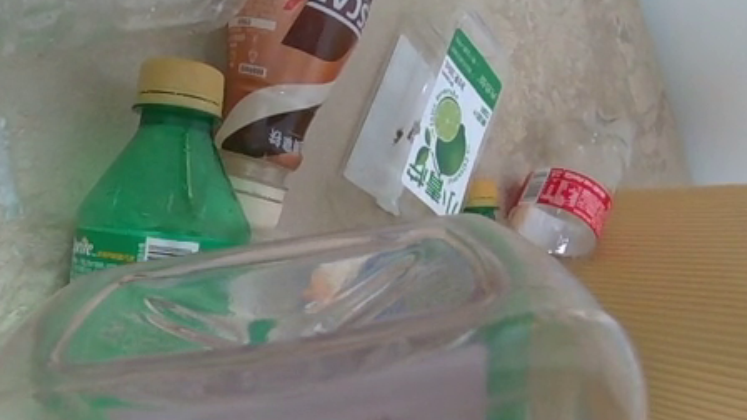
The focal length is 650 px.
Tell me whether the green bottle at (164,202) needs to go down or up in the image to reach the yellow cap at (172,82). up
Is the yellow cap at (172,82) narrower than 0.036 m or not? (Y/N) Y
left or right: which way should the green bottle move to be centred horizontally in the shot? right
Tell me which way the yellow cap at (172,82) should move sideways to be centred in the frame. right
